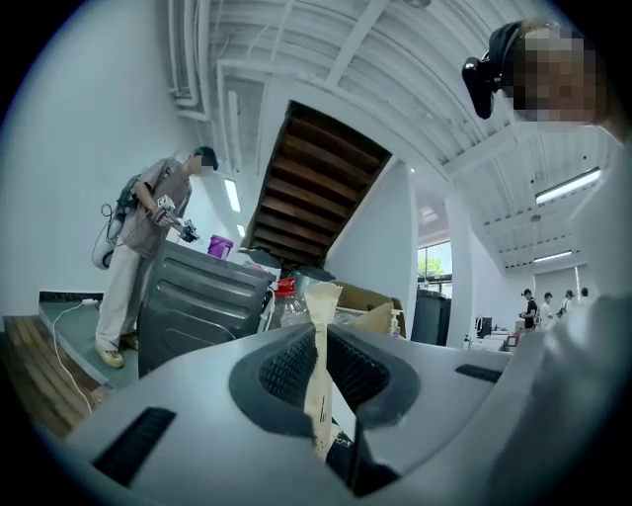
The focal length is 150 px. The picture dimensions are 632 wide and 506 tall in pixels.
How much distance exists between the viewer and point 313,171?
173.7 cm

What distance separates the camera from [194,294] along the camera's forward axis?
471mm

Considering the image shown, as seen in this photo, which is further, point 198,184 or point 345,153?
point 198,184

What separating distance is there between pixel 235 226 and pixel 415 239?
3709 mm

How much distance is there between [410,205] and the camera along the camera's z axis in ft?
4.125

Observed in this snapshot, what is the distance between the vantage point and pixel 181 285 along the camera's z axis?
0.456 meters

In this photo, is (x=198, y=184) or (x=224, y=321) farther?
(x=198, y=184)

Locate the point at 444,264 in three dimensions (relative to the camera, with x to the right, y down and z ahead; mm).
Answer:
(3190, 360, 3075)

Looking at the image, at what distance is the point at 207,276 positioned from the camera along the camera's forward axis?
506mm

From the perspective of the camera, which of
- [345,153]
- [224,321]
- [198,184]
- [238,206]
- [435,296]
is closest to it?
[224,321]

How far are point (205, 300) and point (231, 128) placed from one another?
192.7 centimetres

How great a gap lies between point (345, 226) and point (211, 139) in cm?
238.8

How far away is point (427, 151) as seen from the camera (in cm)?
124.4

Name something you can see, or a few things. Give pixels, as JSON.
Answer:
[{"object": "toothbrush", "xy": [321, 308]}]

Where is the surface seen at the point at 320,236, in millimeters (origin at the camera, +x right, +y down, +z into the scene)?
(39, -218, 2397)

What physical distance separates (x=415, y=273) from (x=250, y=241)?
2.190 m

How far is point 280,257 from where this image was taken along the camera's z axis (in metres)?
2.487

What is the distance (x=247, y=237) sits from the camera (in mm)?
2185
